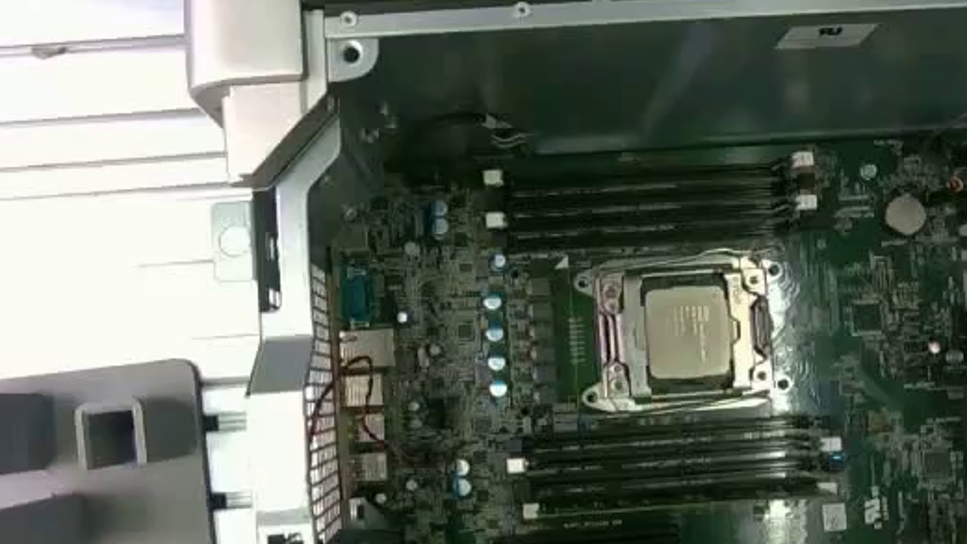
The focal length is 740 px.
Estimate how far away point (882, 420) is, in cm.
36.0
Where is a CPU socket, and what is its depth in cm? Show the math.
Pixel: (682, 322)
Endpoints: (599, 336), (769, 327)
Size in the image = sqrt((769 - 599)^2 + (336 - 327)^2) = 170 px
Actual size ≈ 8.3 cm
Depth = focal length * actual size / size in the image = 740 * 8.3 / 170 = 36.1 cm
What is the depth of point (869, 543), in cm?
35.8
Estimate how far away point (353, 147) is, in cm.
25.1
